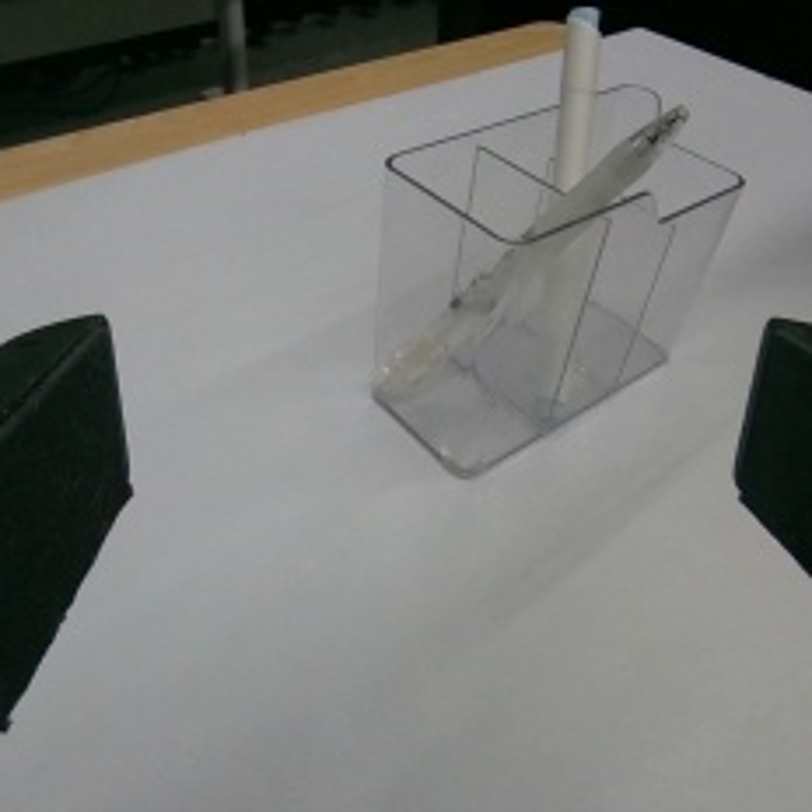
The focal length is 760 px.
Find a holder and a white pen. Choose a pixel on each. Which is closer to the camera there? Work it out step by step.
Holder: at (582, 337), depth ≈ 26.7 cm
White pen: at (498, 288), depth ≈ 22.4 cm
Compare the depths: 22.4 < 26.7
Answer: white pen
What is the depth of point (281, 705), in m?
0.216
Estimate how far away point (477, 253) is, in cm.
22.2
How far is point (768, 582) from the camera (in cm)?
25.5
